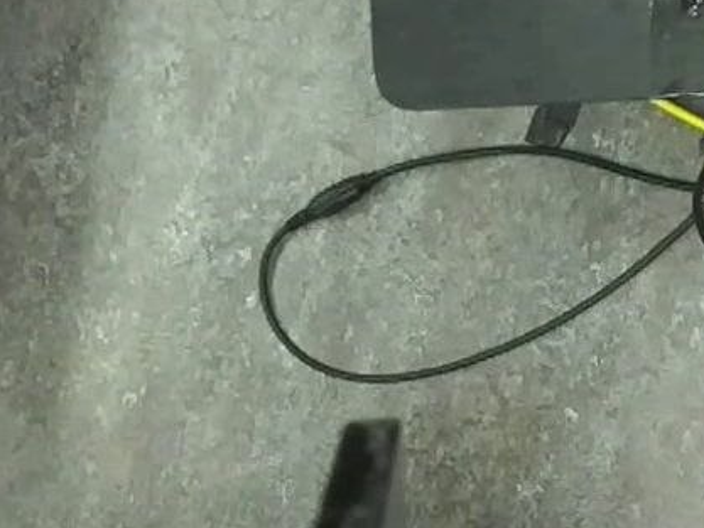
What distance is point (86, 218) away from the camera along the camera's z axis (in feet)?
5.279

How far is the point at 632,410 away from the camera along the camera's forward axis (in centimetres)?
135.5

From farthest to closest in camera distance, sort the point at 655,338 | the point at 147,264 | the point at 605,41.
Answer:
1. the point at 147,264
2. the point at 655,338
3. the point at 605,41

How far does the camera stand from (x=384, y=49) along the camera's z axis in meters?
0.590

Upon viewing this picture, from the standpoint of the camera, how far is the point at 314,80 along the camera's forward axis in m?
1.480

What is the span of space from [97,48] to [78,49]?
0.084 ft

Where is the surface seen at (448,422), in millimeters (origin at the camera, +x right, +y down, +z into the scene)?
(113, 186, 1434)

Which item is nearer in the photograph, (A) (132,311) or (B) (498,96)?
(B) (498,96)

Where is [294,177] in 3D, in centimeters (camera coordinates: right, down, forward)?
(-6.6, -10.2, 150.0)

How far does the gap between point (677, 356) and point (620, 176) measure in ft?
0.687

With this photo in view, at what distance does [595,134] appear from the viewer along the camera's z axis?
1341 millimetres

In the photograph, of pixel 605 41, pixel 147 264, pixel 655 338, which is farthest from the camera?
pixel 147 264

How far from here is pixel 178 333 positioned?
1.577 m

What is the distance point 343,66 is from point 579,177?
31.4 cm

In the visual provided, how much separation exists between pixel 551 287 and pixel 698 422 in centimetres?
22.2

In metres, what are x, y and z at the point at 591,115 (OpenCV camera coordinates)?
(0.263, -0.163, 1.341)

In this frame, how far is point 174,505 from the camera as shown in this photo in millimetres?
1603

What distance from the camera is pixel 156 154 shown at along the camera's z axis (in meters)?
1.565

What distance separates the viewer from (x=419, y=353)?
1448mm

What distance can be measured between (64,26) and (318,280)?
1.495 ft

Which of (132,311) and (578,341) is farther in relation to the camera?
(132,311)

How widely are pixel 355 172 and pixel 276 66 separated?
160 mm
